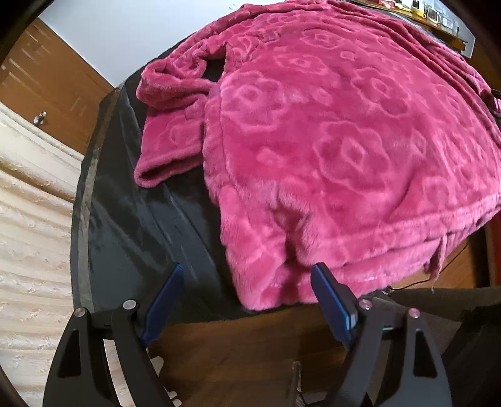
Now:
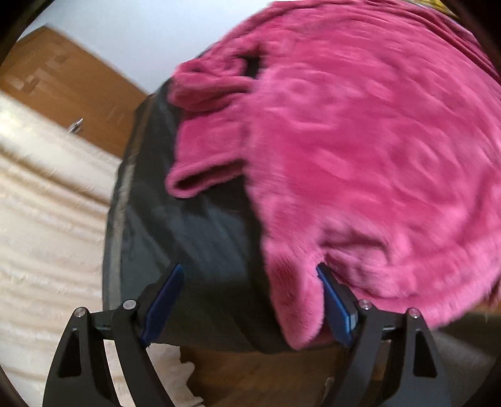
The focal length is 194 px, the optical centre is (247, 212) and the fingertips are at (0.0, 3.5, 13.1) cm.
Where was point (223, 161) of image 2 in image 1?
[182, 155]
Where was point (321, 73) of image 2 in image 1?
[272, 81]
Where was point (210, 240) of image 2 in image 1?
[172, 224]
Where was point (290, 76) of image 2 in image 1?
[244, 83]
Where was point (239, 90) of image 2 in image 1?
[200, 91]
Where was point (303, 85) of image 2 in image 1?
[255, 91]
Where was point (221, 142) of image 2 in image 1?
[181, 138]
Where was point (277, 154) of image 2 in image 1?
[227, 152]
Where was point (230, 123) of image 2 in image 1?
[189, 122]
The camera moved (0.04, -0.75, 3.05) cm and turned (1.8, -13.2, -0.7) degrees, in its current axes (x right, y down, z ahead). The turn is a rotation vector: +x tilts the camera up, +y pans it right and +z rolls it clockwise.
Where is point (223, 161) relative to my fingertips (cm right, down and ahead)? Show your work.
Match in image 1: (182, 155)
Lens distortion: small
Without the rotation = (182, 155) rotated by (-1.8, 13.2, 0.7) degrees = (230, 164)
Parallax in x = 230 - 223 = 7 px, too small to triangulate
Depth ~ 17.9 cm
Right of the camera ~ -2.3 cm
Down from the camera ~ -4.9 cm
From the fingertips = (right, down, depth) - fingertips = (-2.3, -4.9, 17.9) - (0.0, 3.5, 13.1) = (-2.3, -8.4, 4.8) cm
Would closing now pinch that exact spot? no
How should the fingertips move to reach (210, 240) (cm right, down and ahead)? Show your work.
Match in image 1: (172, 224)
Lens distortion: small
Without the rotation = (172, 224) rotated by (-1.8, 13.2, 0.7) degrees = (220, 229)
Parallax in y = 229 - 240 = -11 px
Pixels from centre = 229 - 212 = 17 px
Depth = (focal length * move down - pixels from centre * move ahead) / parallax = (194 * (-0.75) - 17 * 3.05) / (-11) = (-145.5 - 51.85) / (-11) = -197.35 / (-11) = 17.9 cm
Right of the camera = (x - centre x) * depth / focal length = (210 - 247) * 17.9 / 194 = -3.4 cm
Down from the camera = (y - centre y) * depth / focal length = (240 - 212) * 17.9 / 194 = 2.6 cm
From the fingertips = (right, down, depth) - fingertips = (-3.4, 2.6, 17.9) - (0.0, 3.5, 13.1) = (-3.4, -0.9, 4.8) cm
Would closing now pinch that exact spot? no
